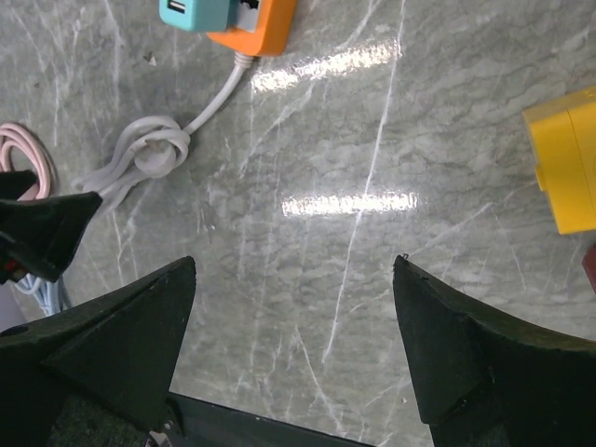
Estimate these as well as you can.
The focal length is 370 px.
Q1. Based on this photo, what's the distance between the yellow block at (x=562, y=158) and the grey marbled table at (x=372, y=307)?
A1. 0.192 m

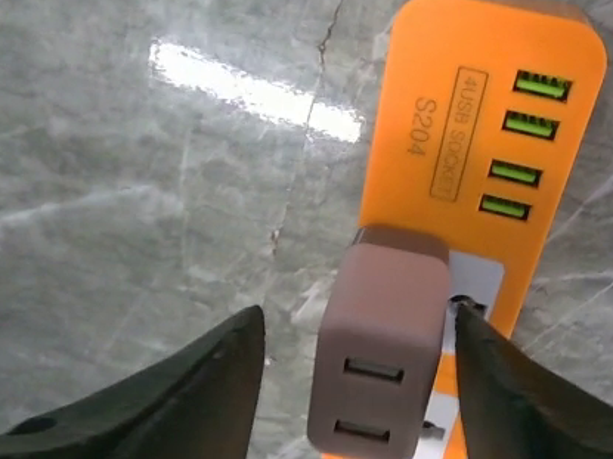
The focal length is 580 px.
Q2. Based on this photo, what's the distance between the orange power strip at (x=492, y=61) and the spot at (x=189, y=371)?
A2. 0.091 m

